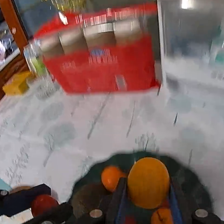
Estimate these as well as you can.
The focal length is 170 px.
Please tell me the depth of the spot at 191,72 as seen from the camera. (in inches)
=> Around 11.1 inches.
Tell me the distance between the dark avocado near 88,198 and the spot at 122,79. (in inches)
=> Close to 11.1 inches.
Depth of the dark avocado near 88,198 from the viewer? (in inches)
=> That's 8.3 inches.
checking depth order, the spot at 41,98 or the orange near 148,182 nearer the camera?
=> The orange near 148,182 is the nearer one.
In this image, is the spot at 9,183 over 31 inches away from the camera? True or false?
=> false
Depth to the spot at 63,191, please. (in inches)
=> 11.6 inches.
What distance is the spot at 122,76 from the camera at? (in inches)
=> Roughly 15.4 inches.
